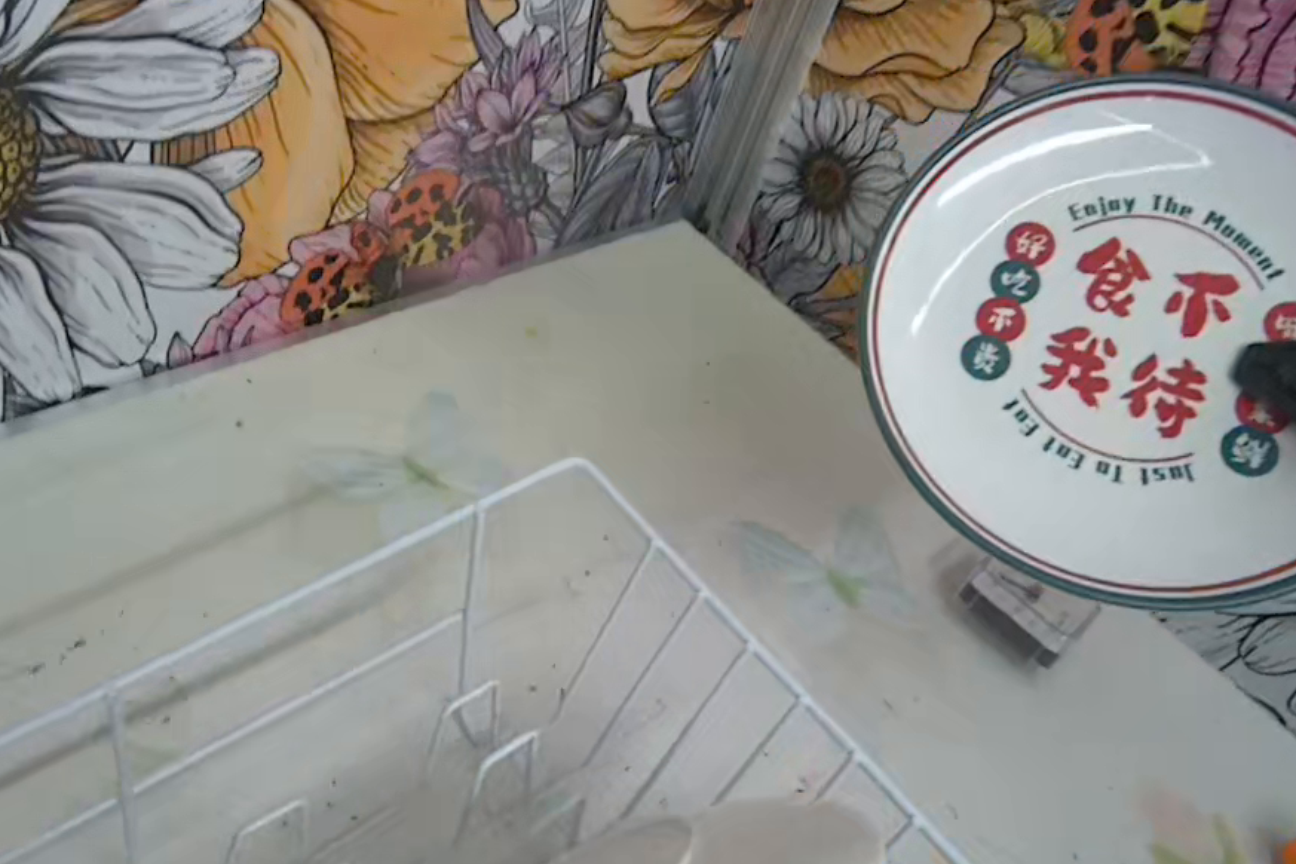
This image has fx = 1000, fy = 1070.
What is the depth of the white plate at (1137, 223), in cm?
37.2
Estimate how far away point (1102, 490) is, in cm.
39.0
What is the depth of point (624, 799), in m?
0.44
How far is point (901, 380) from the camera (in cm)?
40.1
